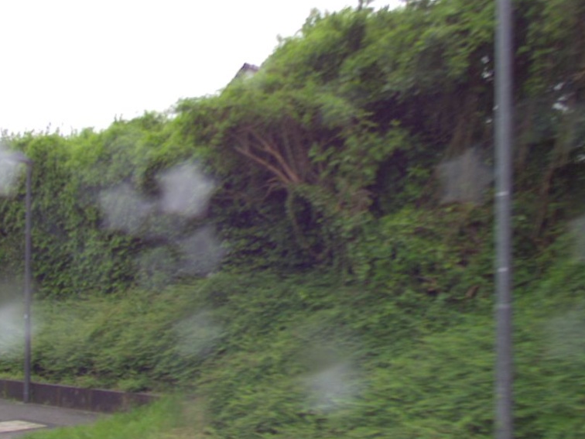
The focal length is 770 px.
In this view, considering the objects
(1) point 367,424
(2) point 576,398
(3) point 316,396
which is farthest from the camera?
(3) point 316,396

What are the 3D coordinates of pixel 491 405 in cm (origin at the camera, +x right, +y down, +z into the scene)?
(168, 154, 671)

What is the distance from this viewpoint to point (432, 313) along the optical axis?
9612 millimetres

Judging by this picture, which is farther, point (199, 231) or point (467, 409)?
point (199, 231)

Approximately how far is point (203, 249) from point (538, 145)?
624cm

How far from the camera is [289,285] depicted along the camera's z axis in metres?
11.7

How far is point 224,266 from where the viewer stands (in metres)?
13.8

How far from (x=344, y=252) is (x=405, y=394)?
174 inches

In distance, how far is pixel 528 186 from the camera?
34.8ft

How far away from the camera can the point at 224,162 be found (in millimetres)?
13499

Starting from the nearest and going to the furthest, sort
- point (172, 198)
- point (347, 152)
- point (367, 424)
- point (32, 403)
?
point (367, 424) < point (347, 152) < point (32, 403) < point (172, 198)

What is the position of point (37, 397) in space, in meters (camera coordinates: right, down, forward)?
(-4.70, 3.17, 13.59)

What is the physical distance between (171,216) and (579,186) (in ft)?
24.0

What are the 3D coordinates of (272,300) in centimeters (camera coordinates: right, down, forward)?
(-30, 115, 1125)

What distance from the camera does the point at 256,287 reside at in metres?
11.6

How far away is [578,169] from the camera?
433 inches

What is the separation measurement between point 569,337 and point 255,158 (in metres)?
5.03

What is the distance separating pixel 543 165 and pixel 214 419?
16.5 feet

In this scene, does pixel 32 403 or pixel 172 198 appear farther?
pixel 172 198

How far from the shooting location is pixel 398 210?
424 inches

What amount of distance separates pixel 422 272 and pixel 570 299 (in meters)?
2.12

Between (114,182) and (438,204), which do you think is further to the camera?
(114,182)

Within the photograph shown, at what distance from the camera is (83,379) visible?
13349mm
